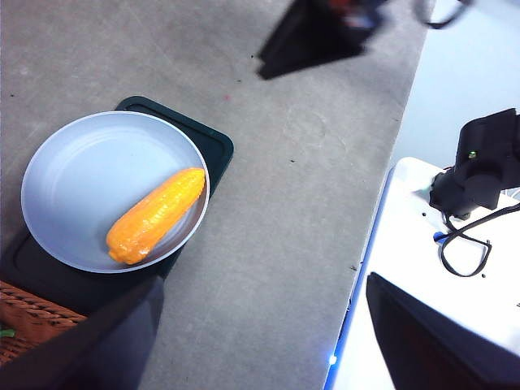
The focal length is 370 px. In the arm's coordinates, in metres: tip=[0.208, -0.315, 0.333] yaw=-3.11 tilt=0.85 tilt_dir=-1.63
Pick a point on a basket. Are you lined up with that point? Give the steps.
Basket: at (36, 318)
Where the gripper would land if lowered vertically: (238, 359)
Error right in the image ≈ -0.184 m
Error up in the image ≈ 0.028 m
Image right, in the arm's axes = (cos(yaw), sin(yaw)) = (cos(-3.11), sin(-3.11)) = (-1.000, -0.032)
Image up, in the arm's axes = (-sin(yaw), cos(yaw)) = (0.032, -1.000)
Move = error right × image right + error up × image up = -0.184 × (-1.000, -0.032) + 0.028 × (0.032, -1.000) = (0.185, -0.022) m
New position = tip + move = (0.208, -0.315) + (0.185, -0.022) = (0.393, -0.337) m
Distance to move = √(0.185² + (-0.022)²) = 0.186 m
Lined up (within 0.02 m)? 0.186 ≥ 0.02, so no
